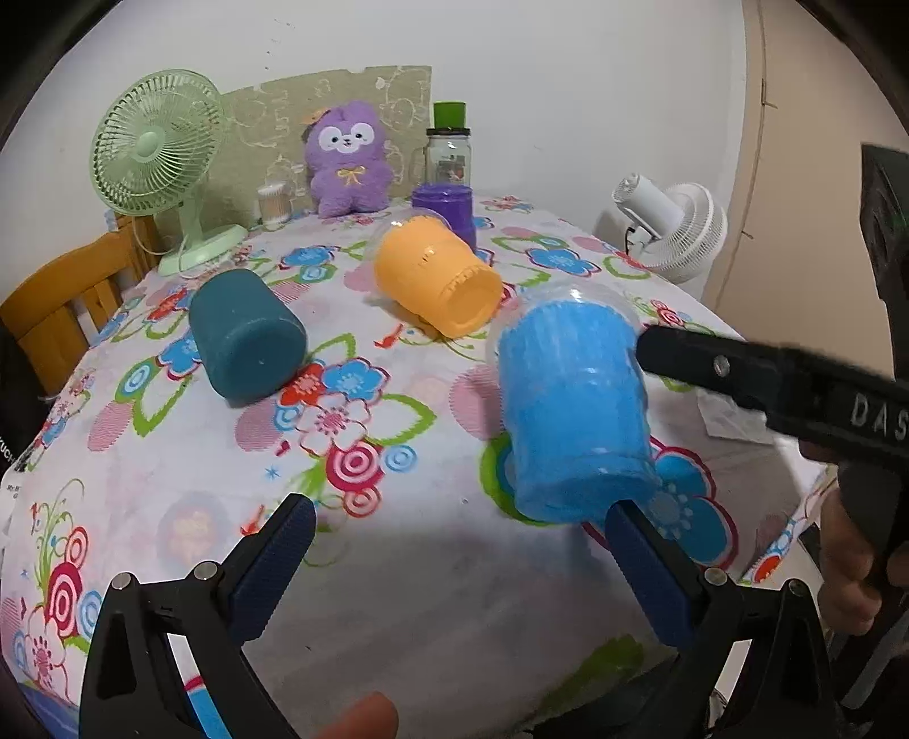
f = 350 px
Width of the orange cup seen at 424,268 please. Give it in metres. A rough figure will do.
roughly 0.06 m
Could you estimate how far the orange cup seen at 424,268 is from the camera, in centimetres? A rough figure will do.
roughly 21 cm
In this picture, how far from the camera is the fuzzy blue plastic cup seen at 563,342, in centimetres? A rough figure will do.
roughly 12 cm
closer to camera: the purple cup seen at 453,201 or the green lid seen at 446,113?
the purple cup
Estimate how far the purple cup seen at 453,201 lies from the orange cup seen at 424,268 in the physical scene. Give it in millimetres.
roughly 98 mm
